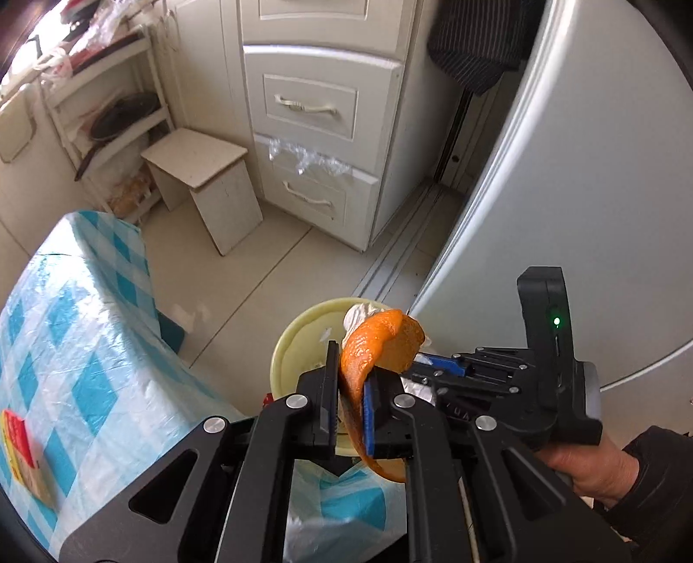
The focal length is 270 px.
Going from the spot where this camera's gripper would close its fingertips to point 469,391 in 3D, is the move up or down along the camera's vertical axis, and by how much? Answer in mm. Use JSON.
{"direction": "down", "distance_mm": 43}

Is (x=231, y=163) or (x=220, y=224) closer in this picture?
(x=231, y=163)

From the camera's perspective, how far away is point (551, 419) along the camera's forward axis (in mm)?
104

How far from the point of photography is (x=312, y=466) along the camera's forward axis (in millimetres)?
304

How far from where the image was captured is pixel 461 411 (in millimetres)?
147

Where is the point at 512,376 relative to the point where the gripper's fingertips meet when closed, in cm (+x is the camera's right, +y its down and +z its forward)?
(13.1, 3.9, 3.8)

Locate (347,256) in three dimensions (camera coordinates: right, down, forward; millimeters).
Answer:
(7, -70, 745)

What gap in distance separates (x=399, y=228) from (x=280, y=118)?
19.39 inches

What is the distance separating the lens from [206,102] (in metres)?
0.53

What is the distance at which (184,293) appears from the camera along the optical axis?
0.65m

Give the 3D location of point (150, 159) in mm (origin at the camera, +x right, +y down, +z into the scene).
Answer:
(-560, -351, 559)

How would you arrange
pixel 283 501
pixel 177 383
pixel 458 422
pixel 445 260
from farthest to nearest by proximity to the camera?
pixel 445 260 > pixel 177 383 > pixel 458 422 > pixel 283 501

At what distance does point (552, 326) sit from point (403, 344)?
86mm

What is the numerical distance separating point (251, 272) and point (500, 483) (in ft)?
2.37

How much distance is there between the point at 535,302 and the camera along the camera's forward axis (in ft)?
0.38

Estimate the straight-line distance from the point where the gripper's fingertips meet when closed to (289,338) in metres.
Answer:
0.25

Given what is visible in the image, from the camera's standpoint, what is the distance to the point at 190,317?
61.8cm

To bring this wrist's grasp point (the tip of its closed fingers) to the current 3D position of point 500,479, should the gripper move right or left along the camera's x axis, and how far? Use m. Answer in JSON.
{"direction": "right", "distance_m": 0.039}

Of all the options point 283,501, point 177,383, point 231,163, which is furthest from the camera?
point 231,163

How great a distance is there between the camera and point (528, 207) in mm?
207

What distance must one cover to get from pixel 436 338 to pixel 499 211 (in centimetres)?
31.3

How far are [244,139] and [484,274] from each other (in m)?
0.61

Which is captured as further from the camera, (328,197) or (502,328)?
(328,197)

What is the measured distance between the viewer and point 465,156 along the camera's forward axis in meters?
0.82

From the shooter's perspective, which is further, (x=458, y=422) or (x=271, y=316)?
(x=271, y=316)

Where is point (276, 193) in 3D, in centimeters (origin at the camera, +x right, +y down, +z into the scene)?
(-18.0, -23.3, 66.5)

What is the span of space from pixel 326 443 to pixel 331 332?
0.37m
